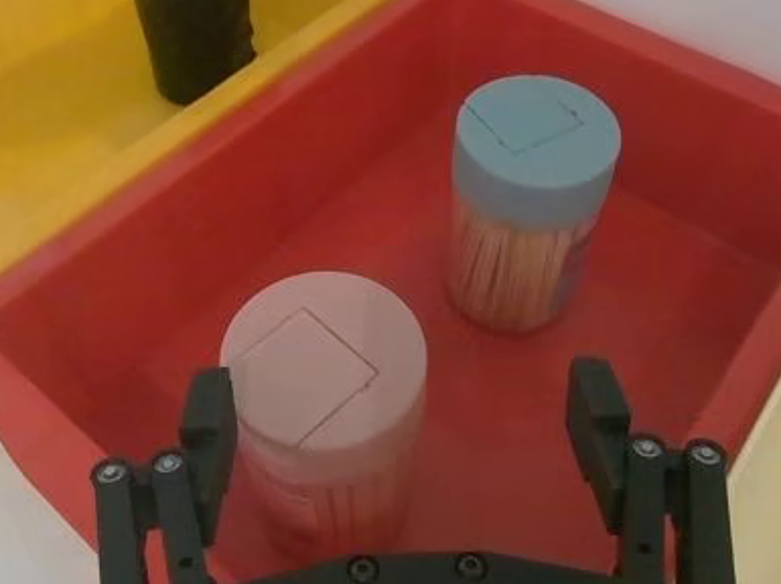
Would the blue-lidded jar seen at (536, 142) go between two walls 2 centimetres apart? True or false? False
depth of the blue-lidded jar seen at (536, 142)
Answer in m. ~0.238 metres
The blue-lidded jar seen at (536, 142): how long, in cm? ~9.0 centimetres
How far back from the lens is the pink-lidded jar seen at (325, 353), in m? ~0.189 metres
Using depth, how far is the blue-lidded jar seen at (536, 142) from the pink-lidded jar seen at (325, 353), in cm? ~9.5 centimetres
